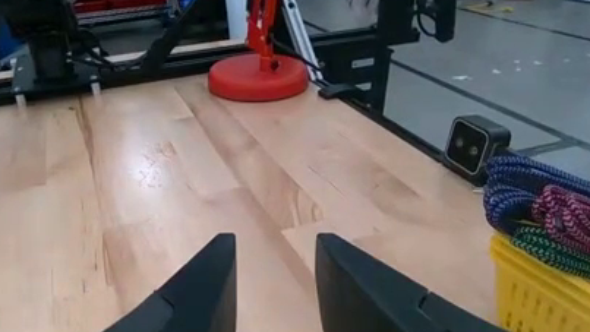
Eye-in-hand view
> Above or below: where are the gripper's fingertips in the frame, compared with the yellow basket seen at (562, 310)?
In the frame, the gripper's fingertips are above the yellow basket seen at (562, 310).
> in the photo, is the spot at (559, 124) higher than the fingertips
Yes.
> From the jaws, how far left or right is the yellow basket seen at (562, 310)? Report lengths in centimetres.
About 15.7 cm right, I think.
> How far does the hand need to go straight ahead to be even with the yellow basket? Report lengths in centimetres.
The yellow basket is 10.7 cm ahead.
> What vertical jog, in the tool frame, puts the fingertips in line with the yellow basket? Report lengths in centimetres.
The yellow basket is 9.2 cm down.
